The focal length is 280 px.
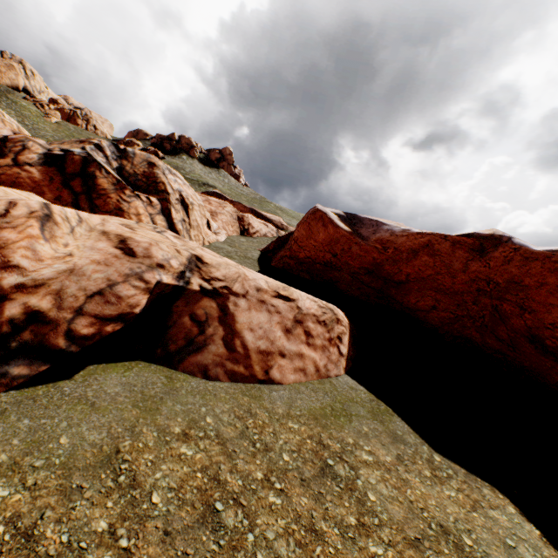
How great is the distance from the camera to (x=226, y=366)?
9.01 metres

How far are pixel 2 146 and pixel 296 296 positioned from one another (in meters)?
17.9

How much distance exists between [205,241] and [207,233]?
1.33 metres

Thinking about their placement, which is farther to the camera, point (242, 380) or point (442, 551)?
point (242, 380)

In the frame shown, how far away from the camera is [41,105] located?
5622cm

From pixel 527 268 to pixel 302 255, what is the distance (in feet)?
42.5

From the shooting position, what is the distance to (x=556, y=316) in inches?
508

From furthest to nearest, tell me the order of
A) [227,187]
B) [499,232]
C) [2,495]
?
[227,187] → [499,232] → [2,495]

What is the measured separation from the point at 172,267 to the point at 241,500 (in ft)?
21.8

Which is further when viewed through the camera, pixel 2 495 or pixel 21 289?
pixel 21 289

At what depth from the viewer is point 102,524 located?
4.56 m

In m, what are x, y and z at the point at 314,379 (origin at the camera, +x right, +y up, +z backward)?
(1.29, -3.67, -10.18)

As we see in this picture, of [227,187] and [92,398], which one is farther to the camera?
[227,187]

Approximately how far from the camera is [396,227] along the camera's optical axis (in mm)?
17500

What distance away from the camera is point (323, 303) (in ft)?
41.2

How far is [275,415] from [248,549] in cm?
331

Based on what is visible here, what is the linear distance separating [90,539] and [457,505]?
26.1 ft

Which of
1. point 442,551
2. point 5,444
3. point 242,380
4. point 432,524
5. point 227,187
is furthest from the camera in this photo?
point 227,187

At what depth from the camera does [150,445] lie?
602 cm

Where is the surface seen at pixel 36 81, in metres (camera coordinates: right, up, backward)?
(-69.08, 56.18, -79.38)

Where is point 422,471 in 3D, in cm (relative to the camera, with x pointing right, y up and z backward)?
(391, -524, -761)

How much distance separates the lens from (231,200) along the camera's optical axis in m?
37.4

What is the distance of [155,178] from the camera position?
19969 mm
